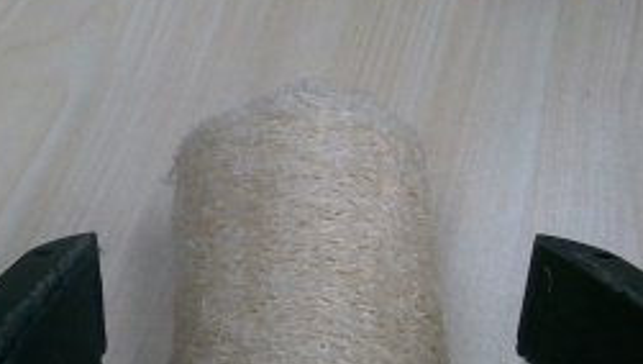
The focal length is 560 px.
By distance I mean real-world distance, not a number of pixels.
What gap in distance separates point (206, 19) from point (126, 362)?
9.9 centimetres

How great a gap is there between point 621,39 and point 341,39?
0.261 ft

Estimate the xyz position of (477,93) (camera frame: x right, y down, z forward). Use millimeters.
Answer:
(42, -24, 159)

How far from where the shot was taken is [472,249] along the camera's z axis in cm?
13.9

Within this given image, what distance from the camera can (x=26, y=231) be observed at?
0.130m

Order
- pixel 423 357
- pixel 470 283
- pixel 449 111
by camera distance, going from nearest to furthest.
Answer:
1. pixel 423 357
2. pixel 470 283
3. pixel 449 111

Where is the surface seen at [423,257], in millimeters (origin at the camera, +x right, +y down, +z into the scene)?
(17, 13, 95)

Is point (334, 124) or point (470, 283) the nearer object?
point (334, 124)

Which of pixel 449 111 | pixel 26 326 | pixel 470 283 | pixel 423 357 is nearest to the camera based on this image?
pixel 26 326

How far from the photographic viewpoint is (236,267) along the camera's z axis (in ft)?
0.274

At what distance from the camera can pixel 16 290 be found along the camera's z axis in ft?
0.229

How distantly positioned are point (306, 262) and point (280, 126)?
0.023 m

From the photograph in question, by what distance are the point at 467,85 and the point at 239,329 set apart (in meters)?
0.107

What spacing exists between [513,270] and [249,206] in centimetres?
7.8

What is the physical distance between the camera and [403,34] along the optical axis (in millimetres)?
166

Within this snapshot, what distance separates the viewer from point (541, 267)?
0.093 m

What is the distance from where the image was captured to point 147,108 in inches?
5.85

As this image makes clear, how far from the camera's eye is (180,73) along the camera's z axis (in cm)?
15.5

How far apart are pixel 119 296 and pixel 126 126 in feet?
0.152

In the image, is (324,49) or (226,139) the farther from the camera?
(324,49)

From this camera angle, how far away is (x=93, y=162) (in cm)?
14.0

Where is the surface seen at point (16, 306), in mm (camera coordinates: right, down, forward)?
(-39, 16, 66)

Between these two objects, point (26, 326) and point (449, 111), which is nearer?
point (26, 326)
